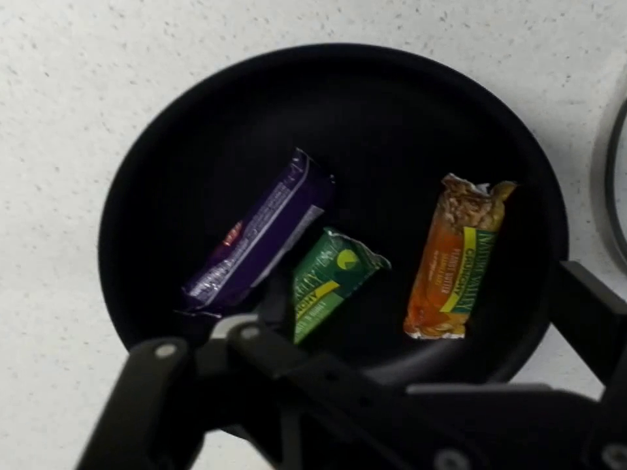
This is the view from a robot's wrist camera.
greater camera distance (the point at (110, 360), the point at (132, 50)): the point at (110, 360)
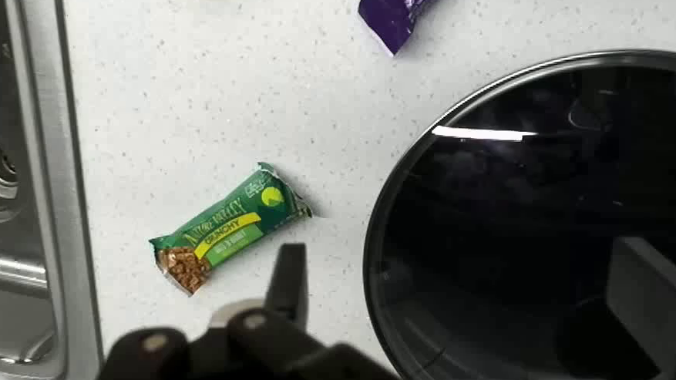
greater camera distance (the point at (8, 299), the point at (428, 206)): the point at (8, 299)
